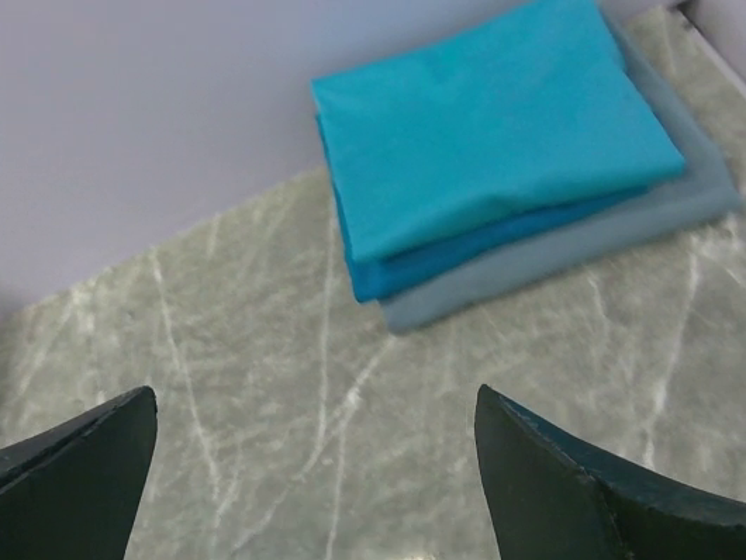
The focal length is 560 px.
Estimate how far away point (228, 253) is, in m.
0.591
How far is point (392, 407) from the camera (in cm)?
44.2
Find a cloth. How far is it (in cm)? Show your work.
Location: (515, 116)
Edge pixels: (329, 165), (629, 83)
Size in the image = √((629 − 329)² + (165 − 83)²) = 311 px
Physical size ≈ 22.5 cm
Depth = focal length × physical size / size in the image = 560 × 22.5 / 311 = 40.5 cm
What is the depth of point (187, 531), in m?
0.470
